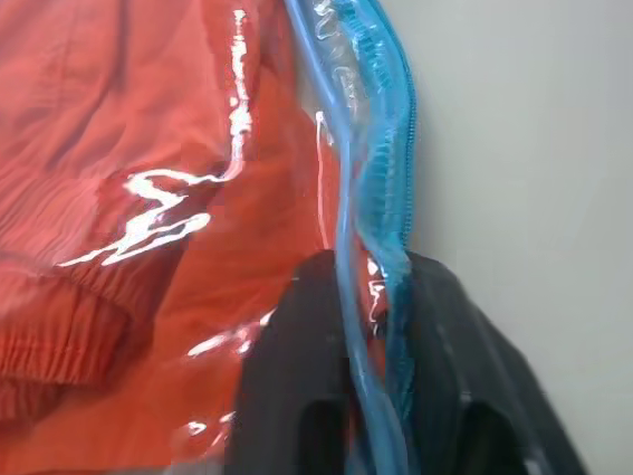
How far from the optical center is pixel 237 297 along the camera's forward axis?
0.344 ft

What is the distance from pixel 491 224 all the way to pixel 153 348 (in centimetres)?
8.6

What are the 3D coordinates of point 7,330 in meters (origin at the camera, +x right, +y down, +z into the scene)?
(-0.075, 0.022, 0.105)

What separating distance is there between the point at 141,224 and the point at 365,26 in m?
0.080

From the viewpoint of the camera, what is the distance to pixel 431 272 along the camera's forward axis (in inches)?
3.01

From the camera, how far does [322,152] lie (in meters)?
0.118

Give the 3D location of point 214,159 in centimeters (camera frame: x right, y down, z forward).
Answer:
(-2.8, -2.1, 11.9)

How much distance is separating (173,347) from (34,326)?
0.113 feet

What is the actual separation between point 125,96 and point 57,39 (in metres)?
0.049

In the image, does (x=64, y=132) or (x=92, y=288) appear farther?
(x=64, y=132)

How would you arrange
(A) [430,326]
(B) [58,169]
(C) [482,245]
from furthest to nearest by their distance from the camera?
(B) [58,169]
(C) [482,245]
(A) [430,326]

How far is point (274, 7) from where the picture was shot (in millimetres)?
140

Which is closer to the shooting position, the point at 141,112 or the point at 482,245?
the point at 482,245

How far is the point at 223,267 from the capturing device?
10.6 centimetres

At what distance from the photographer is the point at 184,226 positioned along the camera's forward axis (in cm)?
11.1

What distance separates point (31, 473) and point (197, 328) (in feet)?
0.195

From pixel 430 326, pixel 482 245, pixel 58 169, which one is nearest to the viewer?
pixel 430 326

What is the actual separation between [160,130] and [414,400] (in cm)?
10.9

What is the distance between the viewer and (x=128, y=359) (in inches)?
4.30

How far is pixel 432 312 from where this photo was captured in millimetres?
68

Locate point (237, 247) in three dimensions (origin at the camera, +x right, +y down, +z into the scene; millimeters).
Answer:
(-19, 2, 107)

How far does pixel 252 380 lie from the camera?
6.1 centimetres

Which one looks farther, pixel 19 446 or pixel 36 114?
pixel 36 114
